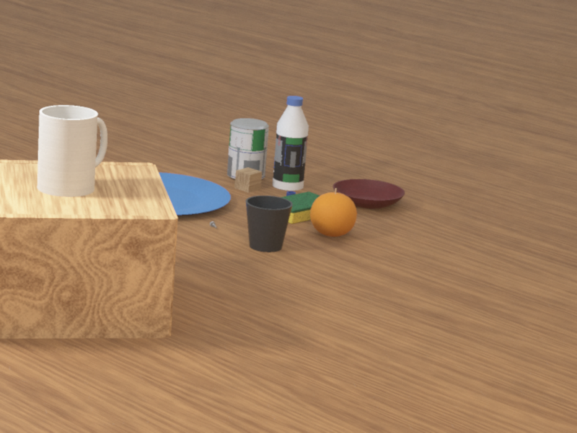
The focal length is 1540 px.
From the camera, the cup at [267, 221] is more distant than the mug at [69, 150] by 0.38 meters.
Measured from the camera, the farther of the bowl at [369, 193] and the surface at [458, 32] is the surface at [458, 32].
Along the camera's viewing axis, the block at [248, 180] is 2.90 meters out.
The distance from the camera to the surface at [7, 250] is 2.11 meters.
